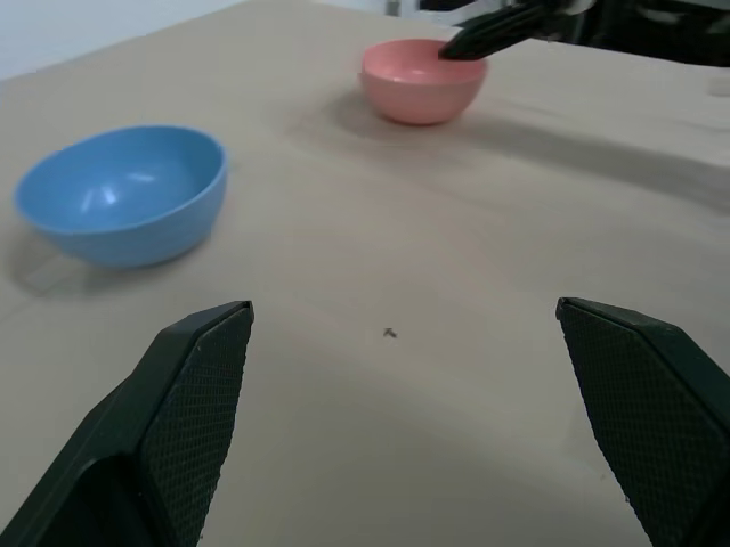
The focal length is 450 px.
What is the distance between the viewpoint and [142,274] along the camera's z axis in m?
0.305

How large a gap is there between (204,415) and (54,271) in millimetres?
305

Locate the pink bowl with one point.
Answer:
(423, 80)

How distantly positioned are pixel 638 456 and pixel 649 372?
1.5cm

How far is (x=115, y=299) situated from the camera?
0.952 ft

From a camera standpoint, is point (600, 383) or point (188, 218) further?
point (188, 218)

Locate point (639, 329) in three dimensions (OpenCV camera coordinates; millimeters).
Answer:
(47, 9, 76)

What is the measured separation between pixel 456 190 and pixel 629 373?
0.311 m

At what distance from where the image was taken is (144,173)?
36.2 cm

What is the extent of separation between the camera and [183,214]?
290mm

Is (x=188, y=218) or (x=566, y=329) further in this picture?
(x=188, y=218)

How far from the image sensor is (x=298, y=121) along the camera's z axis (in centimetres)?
46.7

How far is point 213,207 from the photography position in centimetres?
31.1

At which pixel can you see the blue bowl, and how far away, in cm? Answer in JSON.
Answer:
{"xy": [120, 194], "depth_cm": 34.8}

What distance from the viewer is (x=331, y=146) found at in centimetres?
43.0

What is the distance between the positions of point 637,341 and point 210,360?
72 mm

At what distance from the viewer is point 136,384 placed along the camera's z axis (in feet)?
0.213

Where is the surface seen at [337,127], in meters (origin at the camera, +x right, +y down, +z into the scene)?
(-0.029, -0.151, 0.458)
